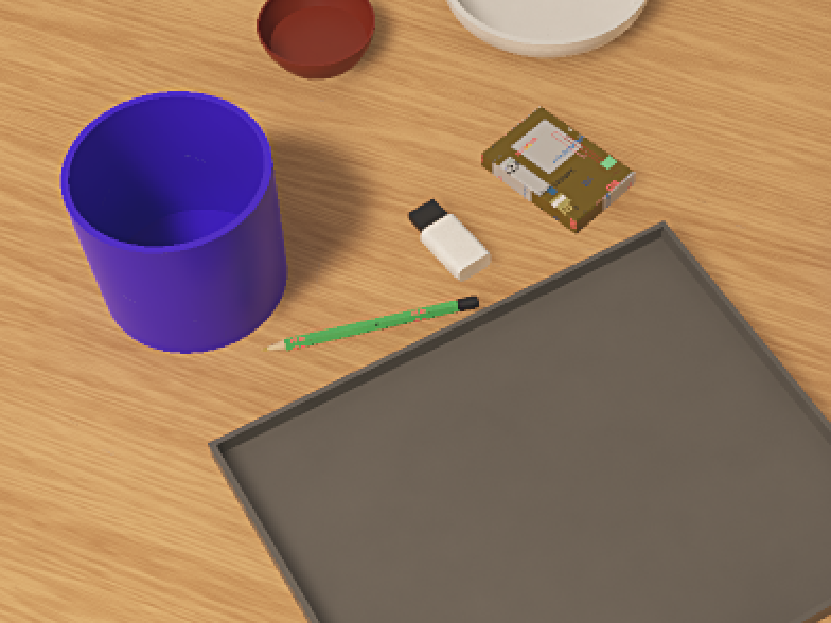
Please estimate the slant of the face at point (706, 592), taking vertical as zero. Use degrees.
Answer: 90 deg
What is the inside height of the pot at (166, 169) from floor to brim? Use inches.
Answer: 3.5 in
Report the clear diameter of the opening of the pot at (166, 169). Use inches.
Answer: 3.8 in
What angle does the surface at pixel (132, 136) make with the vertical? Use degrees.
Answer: 2 deg
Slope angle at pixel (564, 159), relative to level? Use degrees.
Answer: 0 deg
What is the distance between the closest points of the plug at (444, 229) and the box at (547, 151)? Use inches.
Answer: 1.6 in
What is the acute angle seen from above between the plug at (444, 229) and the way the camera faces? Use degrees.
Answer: 32 deg
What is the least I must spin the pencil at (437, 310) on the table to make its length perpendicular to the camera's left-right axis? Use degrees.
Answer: 81 deg
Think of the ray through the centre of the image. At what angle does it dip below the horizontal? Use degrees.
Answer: 55 deg
